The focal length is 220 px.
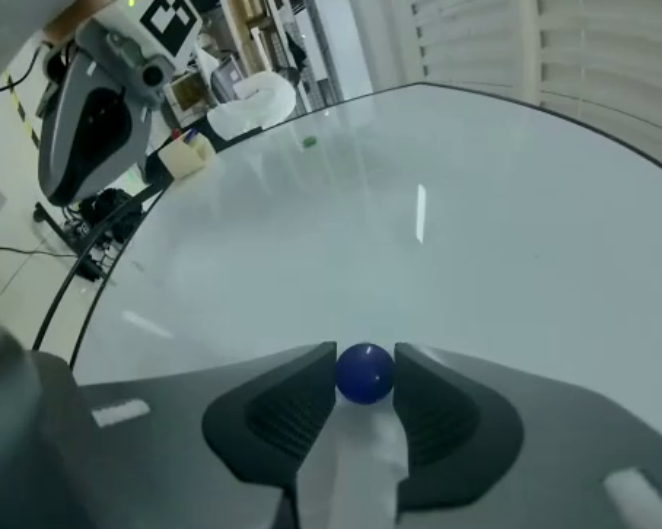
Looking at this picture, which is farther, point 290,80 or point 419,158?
point 290,80

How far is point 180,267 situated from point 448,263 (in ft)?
0.983

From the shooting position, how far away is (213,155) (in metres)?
0.568

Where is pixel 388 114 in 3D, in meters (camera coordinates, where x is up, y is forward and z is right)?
(0.325, 0.400, 0.115)

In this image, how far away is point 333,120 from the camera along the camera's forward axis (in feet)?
1.540

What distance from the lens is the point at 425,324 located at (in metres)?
0.124

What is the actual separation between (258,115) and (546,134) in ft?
4.660

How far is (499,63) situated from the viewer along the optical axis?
101.3cm

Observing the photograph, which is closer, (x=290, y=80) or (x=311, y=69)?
(x=290, y=80)

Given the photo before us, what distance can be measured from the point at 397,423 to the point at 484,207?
0.181m

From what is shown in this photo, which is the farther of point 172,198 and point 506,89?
point 506,89

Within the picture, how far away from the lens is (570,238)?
4.34 inches

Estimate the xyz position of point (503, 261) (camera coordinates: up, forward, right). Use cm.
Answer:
(0.0, 12.6, 12.1)

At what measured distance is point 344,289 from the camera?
0.162m

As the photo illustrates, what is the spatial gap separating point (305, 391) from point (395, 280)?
93mm

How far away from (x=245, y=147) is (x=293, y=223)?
43.5cm

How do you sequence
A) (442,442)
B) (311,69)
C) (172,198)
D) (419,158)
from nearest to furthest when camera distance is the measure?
(442,442) < (419,158) < (172,198) < (311,69)

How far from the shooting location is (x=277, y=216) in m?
0.256

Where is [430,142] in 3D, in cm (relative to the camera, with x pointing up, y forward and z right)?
(17.8, 26.8, 14.1)

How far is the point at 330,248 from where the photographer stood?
193 mm

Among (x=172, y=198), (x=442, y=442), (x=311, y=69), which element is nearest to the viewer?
(x=442, y=442)

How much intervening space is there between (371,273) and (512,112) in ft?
1.461

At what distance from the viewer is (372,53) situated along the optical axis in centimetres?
194.5
